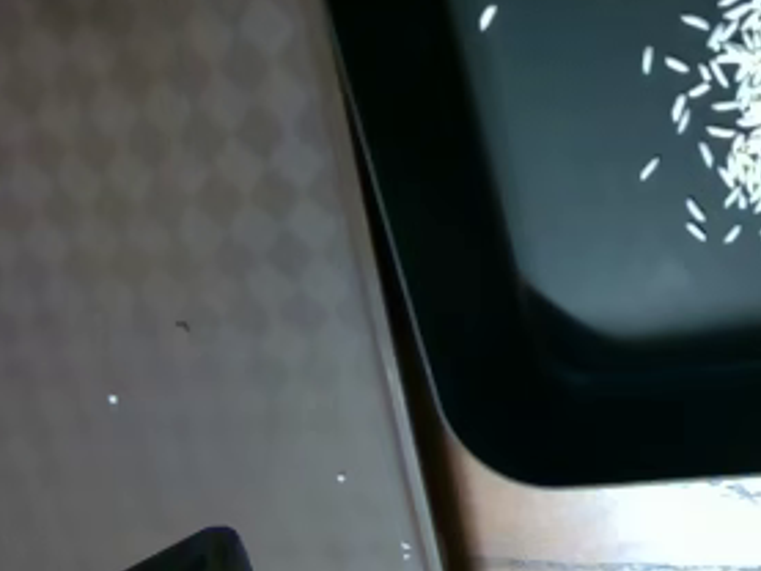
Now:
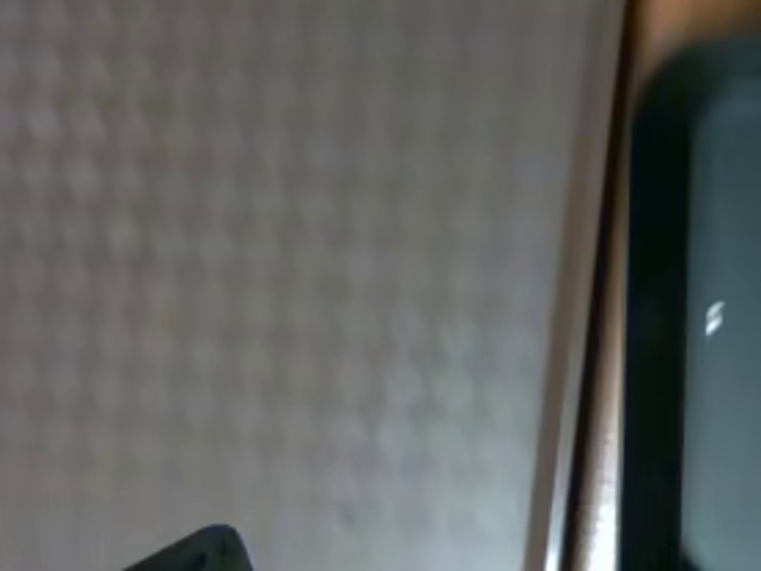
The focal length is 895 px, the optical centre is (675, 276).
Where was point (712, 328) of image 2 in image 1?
[487, 20]
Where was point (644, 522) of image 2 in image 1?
[458, 261]
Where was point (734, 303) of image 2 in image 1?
out of view
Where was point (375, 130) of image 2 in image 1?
out of view
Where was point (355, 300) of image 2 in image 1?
[104, 91]
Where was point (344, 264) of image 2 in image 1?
[77, 53]
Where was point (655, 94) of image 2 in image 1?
out of view
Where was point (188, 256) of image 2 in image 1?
out of view
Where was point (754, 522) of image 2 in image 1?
[592, 237]
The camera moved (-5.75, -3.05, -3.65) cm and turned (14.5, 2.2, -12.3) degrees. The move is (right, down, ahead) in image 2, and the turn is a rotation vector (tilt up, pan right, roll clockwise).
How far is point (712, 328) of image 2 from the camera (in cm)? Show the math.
Match in image 1: (487, 20)
Lens distortion: small
Without the rotation = (487, 20) rotated by (-14.5, -2.2, 12.3) degrees = (493, 214)
Disparity in x = 493 − 712 = -219 px
Pixels from centre = 493 − 675 = -182 px
Depth = (focal length × move right − pixels from centre × move ahead) / disparity = (895 × (-5.75) − (-182) × (-3.65)) / (-219) = (-5146.25 − 664.3) / (-219) = -5810.55 / (-219) = 26.5 cm
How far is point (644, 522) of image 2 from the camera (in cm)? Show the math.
Match in image 1: (458, 261)
Lens distortion: small
Without the rotation = (458, 261) rotated by (-14.5, -2.2, 12.3) degrees = (400, 439)
Disparity in x = 400 − 644 = -244 px
Pixels from centre = 400 − 675 = -275 px
Depth = (focal length × move right − pixels from centre × move ahead) / disparity = (895 × (-5.75) − (-275) × (-3.65)) / (-244) = (-5146.25 − 1003.75) / (-244) = -6150 / (-244) = 25.2 cm
